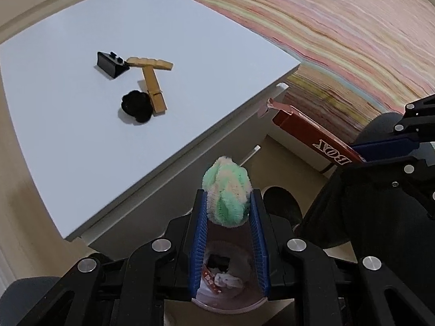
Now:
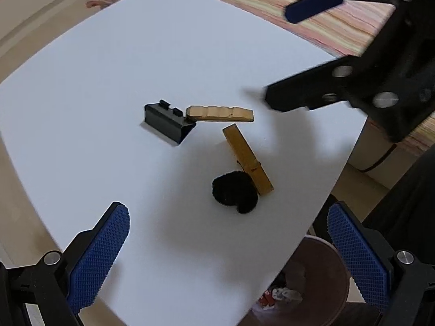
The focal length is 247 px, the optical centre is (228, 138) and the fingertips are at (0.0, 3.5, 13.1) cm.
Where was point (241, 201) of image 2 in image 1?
[136, 111]
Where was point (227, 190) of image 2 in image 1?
[128, 101]
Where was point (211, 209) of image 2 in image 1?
[118, 117]
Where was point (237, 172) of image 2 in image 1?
[141, 92]
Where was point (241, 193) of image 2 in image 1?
[137, 105]
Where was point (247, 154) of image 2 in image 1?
[154, 84]
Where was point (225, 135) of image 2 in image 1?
[143, 72]
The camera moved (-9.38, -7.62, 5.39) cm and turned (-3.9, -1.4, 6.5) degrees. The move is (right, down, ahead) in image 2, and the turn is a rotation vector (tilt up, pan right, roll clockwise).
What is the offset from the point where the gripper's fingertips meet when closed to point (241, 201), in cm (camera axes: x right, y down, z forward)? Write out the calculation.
Same point in image 1: (136, 111)
Lens distortion: small
With the camera's turn undone = (136, 111) rotated by (3.9, 1.4, -6.5) degrees = (139, 104)
Shift in x = 139 - 241 = -102 px
Pixels from centre = 139 - 228 = -89 px
Depth = (focal length * move right - pixels from centre * move ahead) / shift = (247 * (-9.38) - (-89) * 5.39) / (-102) = (-2316.86 - (-479.71)) / (-102) = -1837.15 / (-102) = 18.0 cm
Right of the camera = (x - centre x) * depth / focal length = (241 - 228) * 18.0 / 247 = 0.9 cm
Down from the camera = (y - centre y) * depth / focal length = (201 - 138) * 18.0 / 247 = 4.6 cm
Offset = (right, down, depth) - fingertips = (0.9, 4.6, 18.0) - (0.0, 3.5, 13.1) = (0.9, 1.1, 4.9) cm
Between the fingers? no
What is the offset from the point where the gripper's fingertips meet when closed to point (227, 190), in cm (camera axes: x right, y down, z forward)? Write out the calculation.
Same point in image 1: (128, 101)
Lens distortion: too large to triangulate
Depth ~ 17.0 cm
Right of the camera = (x - centre x) * depth / focal length = (227 - 228) * 17.0 / 247 = -0.1 cm
Down from the camera = (y - centre y) * depth / focal length = (190 - 138) * 17.0 / 247 = 3.6 cm
Offset = (right, down, depth) - fingertips = (-0.1, 3.6, 17.0) - (0.0, 3.5, 13.1) = (-0.1, 0.1, 3.9) cm
Between the fingers? no
